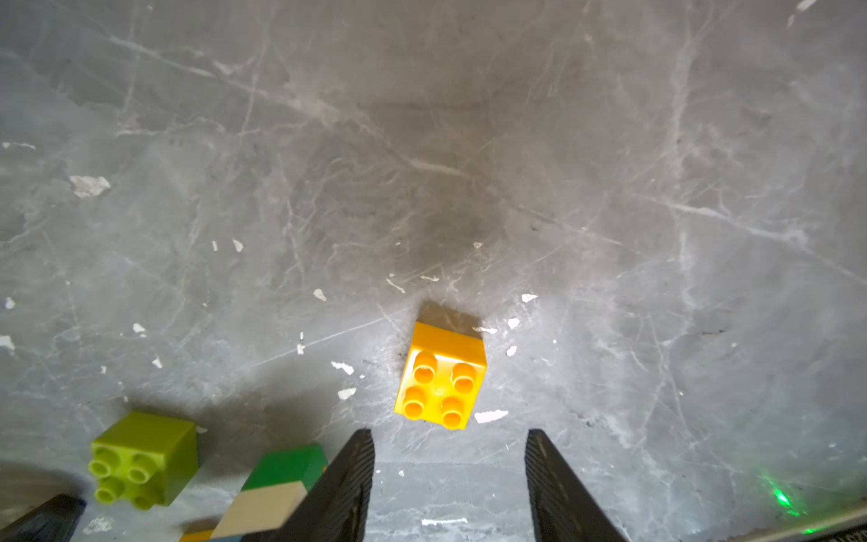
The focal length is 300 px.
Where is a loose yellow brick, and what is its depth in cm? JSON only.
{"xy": [440, 375], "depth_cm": 12.4}
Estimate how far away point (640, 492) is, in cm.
17.1
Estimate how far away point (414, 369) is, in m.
0.122
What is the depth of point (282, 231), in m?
0.130
